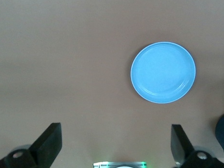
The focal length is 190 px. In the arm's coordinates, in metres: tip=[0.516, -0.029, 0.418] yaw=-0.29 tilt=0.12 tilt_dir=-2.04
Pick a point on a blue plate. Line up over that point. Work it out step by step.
Blue plate: pixel (163, 72)
Where the gripper would land: (128, 48)
Gap right in the image ≈ 0.108 m
Gap up in the image ≈ -0.076 m
Image right, in the arm's axes = (cos(yaw), sin(yaw)) = (cos(-0.29), sin(-0.29)) = (0.958, -0.286)
Image up, in the arm's axes = (-sin(yaw), cos(yaw)) = (0.286, 0.958)
Move = gap right × image right + gap up × image up = 0.108 × (0.958, -0.286) + (-0.076) × (0.286, 0.958) = (0.082, -0.104) m
New position = tip + move = (0.516, -0.029) + (0.082, -0.104) = (0.598, -0.133) m
Distance to move = √(0.082² + (-0.104)²) = 0.132 m
Lined up before moving (within 0.02 m)? 0.132 ≥ 0.02, so no
